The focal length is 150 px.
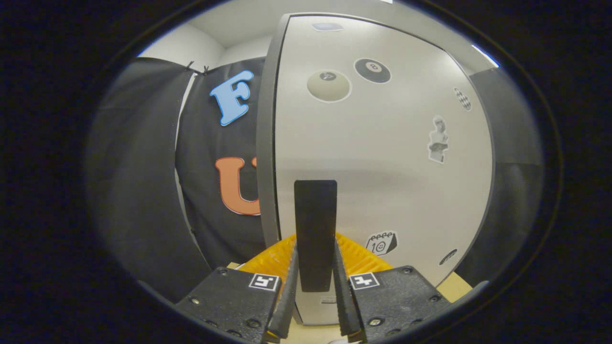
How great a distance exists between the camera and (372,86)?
13.4 centimetres

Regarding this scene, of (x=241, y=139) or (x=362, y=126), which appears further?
(x=241, y=139)

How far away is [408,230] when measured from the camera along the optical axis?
14.9 cm

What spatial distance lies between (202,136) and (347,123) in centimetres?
81.5

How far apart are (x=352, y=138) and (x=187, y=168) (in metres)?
0.858

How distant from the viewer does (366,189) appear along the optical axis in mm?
145

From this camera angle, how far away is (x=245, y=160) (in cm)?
65.1

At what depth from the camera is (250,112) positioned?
2.184 feet

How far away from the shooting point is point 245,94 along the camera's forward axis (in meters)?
0.660

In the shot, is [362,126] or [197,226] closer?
[362,126]

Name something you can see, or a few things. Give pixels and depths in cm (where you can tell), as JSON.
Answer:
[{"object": "shoe cabinet door", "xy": [382, 157], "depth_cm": 14.2}, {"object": "dark upright handle", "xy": [314, 229]}]

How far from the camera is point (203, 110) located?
64.7 cm

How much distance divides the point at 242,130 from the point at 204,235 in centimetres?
69.6

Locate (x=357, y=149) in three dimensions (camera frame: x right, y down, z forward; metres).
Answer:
(0.046, -0.027, 0.142)

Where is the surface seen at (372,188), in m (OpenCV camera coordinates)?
(0.062, 0.017, 0.144)

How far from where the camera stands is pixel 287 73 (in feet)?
0.455

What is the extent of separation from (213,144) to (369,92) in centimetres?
76.8
